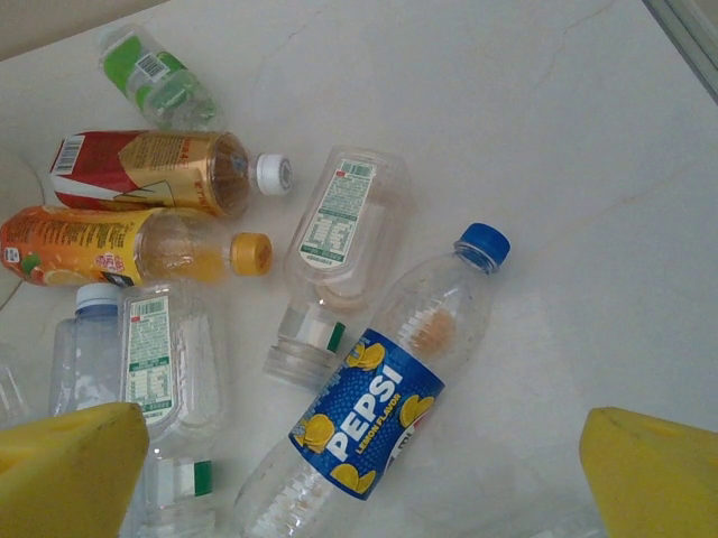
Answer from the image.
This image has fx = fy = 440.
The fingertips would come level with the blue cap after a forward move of 18.1 centimeters.
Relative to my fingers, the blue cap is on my right.
